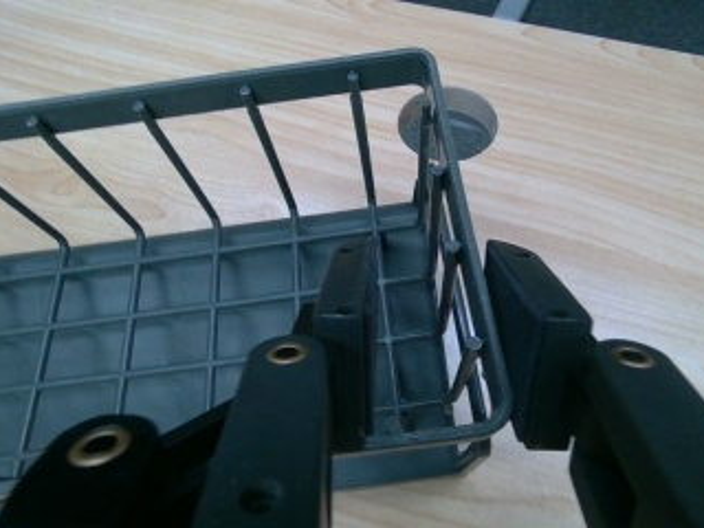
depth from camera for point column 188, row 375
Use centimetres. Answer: 16.4
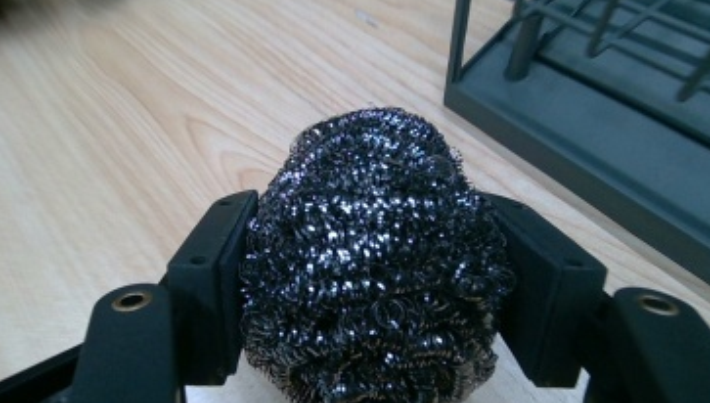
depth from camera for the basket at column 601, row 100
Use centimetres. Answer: 15.7
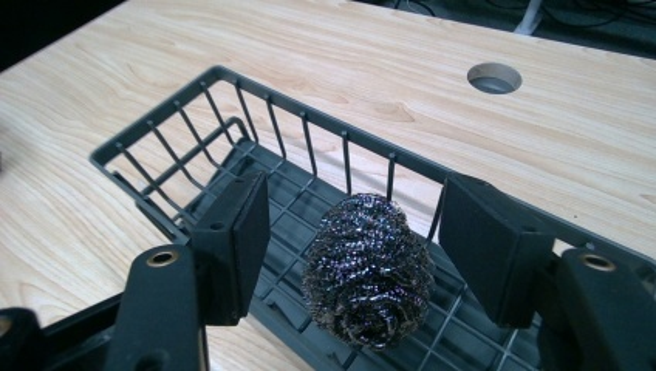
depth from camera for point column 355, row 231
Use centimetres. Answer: 12.9
